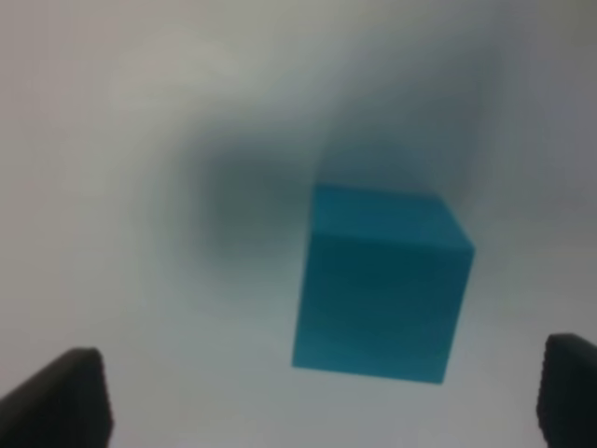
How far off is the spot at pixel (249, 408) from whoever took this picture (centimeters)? 19.0 centimeters
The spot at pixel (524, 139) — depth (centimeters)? 16.4 centimeters
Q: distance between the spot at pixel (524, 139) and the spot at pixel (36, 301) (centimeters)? 15.5 centimeters
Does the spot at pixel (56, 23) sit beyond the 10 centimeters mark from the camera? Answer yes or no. Yes
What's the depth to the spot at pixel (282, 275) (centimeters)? 17.7 centimeters
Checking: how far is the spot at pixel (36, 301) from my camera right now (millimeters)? 179 millimeters
